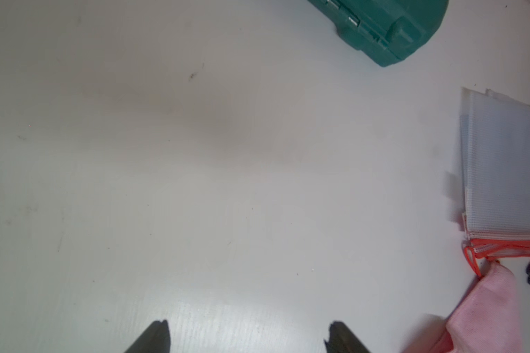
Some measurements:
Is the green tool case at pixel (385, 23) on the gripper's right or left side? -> Right
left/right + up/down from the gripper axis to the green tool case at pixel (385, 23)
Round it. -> Right 12cm, then up 13cm
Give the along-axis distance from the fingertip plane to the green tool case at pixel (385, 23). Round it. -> 19cm
